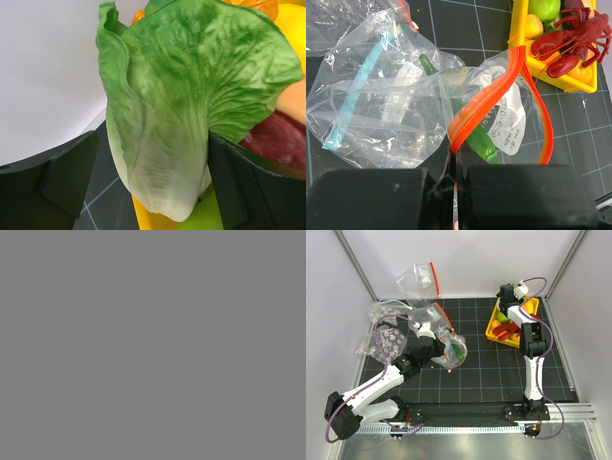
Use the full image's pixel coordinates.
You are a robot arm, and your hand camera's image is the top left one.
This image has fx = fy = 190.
Question: In terms of distance to the camera, which is greater: pixel (234, 202) or pixel (37, 45)? Answer in JSON.
Answer: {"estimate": "pixel (37, 45)"}

Question: is the green lettuce @ (181, 104) closer than 0.057 m to the camera
Answer in JSON.
Answer: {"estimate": false}

Question: Tell me the distance from the viewpoint to pixel (159, 16). Answer in m. Answer in JSON.
Answer: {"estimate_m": 0.096}

Question: If I'm looking through this camera, how far away is pixel (43, 82), in m? Answer in JSON.
Answer: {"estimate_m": 0.214}

Question: Are the camera and pixel (11, 106) separated by more than 0.1 m? Answer in JSON.
Answer: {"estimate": true}

Question: Quick one: depth of pixel (24, 103), in m? Answer in JSON.
Answer: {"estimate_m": 0.218}

Question: Give an estimate of the distance between pixel (37, 45) and the green lettuce @ (181, 104). Answer in m. Answer in JSON.
Answer: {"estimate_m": 0.165}

Question: Say the depth of pixel (74, 65). Answer in m. Answer in JSON.
Answer: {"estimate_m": 0.221}

